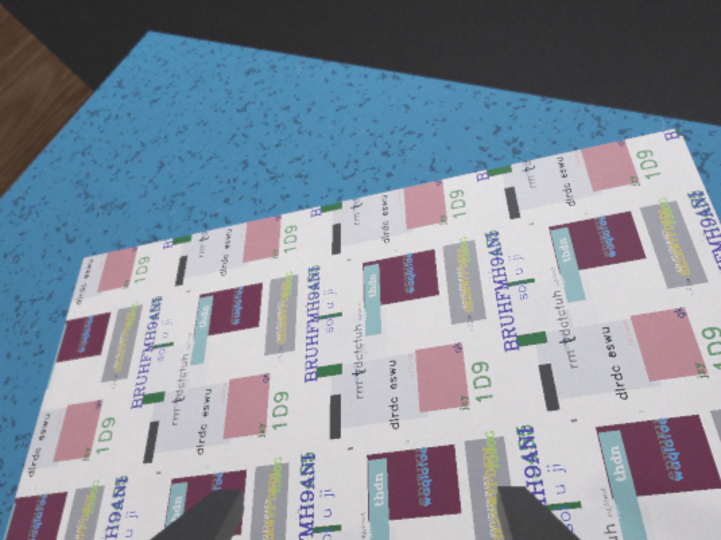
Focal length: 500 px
Prompt: Taking 97 millimeters as the threshold, is point [42, 517] beyond it from the camera?
Response: Yes.

Prompt: Next, the distance between point [42, 517] and point [53, 408].
Response: 46 millimeters.

Prompt: Which one is less deep in the scene, point [634, 133] or point [53, 408]?
Response: Point [634, 133].

